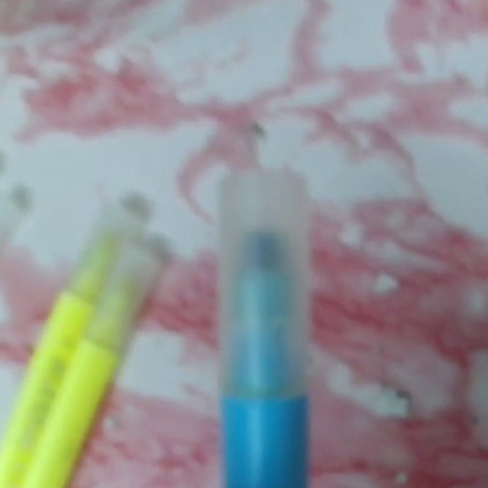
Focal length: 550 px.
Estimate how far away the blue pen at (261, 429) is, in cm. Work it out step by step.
Actual size ≈ 1.3 cm
Endpoints: (223, 429), (306, 429)
Size in the image = 306 - 223 = 83 px
Depth = focal length · actual size / size in the image = 550 · 1.3 / 83 = 8.6 cm
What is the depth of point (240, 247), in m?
0.09
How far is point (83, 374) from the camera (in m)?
0.17
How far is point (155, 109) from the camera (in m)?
0.21
